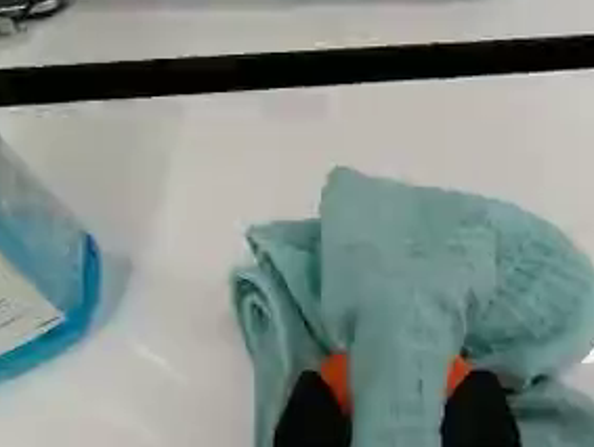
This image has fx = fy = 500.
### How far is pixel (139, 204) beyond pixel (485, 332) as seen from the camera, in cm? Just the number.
12.0

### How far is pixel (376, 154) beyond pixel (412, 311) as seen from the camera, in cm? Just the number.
14.5

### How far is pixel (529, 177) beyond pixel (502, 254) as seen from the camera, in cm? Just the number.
9.7

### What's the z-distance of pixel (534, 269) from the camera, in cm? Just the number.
15.4

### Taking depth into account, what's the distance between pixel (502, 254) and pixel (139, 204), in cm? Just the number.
18.7

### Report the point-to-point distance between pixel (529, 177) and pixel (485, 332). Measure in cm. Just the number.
13.0

